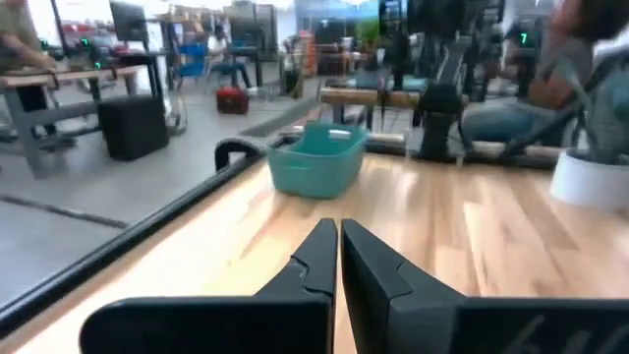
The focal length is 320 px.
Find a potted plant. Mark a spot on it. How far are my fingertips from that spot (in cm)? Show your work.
Where the fingertips would meet: pixel (346, 235), depth ≈ 11.0 cm
Potted plant: pixel (591, 177), depth ≈ 47.7 cm
Ahead = object depth - fingertip depth = 47.7 - 11.0 = 36.7 cm
Right of the fingertips ≈ 40.6 cm
Down from the fingertips ≈ -2.2 cm
Total distance = √(ahead² + right² + down²) = √(36.7² + 40.6² + (-2.2)²) = 54.8 cm
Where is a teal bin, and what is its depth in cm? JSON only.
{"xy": [315, 166], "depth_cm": 49.0}
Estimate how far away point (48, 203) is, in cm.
229.2
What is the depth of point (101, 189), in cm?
250.0
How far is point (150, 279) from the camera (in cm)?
34.8
